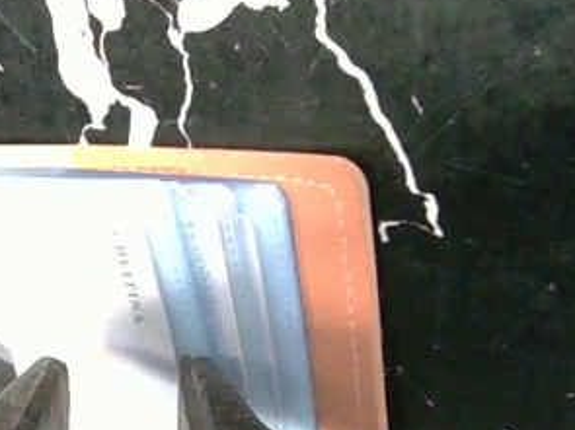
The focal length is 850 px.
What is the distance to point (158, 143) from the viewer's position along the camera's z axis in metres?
0.145

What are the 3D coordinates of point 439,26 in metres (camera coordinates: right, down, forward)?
(0.019, -0.024, 0.115)

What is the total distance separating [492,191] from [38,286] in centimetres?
8.7

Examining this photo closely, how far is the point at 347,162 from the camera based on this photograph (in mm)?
130

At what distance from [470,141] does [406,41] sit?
0.052ft

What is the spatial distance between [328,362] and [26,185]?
2.51 inches

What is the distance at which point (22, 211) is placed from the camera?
154 millimetres

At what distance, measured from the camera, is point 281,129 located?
13.3 centimetres

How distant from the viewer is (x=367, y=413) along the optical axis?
0.149m

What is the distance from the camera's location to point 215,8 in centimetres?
12.9

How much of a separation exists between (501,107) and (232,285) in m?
0.055

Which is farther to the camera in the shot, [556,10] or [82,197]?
[82,197]

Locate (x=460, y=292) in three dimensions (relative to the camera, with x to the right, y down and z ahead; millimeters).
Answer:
(25, 12, 131)

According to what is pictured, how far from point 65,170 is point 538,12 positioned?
0.088 metres

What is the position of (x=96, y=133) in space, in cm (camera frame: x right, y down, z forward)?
(-3.5, -1.5, 15.1)

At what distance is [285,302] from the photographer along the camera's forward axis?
0.475ft

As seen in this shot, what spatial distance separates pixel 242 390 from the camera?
0.510ft

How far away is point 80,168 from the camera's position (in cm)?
15.5
